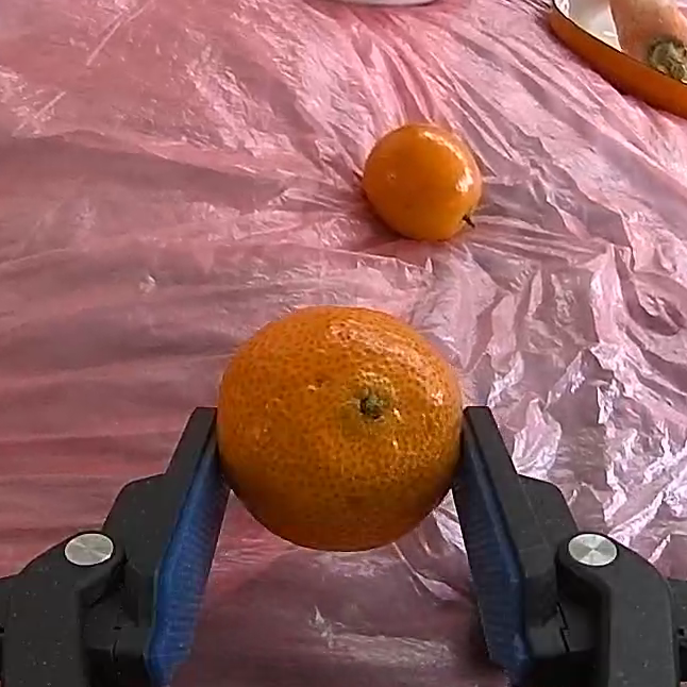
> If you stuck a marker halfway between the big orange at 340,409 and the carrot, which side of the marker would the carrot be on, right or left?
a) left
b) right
b) right
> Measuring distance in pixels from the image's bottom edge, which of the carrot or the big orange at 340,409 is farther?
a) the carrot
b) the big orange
a) the carrot
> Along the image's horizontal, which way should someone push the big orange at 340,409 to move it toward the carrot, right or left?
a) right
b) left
a) right
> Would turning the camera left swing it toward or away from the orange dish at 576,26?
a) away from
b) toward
a) away from
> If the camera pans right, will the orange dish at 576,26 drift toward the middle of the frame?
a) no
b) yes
b) yes
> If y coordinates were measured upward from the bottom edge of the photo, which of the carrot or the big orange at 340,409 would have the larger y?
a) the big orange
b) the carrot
b) the carrot
